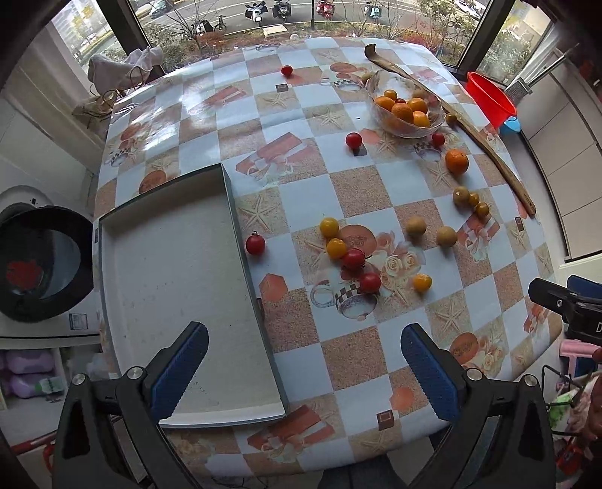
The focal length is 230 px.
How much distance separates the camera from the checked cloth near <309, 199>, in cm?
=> 27.4cm
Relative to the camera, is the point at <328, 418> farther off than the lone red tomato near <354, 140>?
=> No
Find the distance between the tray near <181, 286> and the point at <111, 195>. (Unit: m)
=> 0.230m
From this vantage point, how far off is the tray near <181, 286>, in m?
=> 0.250m
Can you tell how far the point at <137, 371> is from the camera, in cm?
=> 6.2cm
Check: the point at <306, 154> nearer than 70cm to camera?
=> Yes
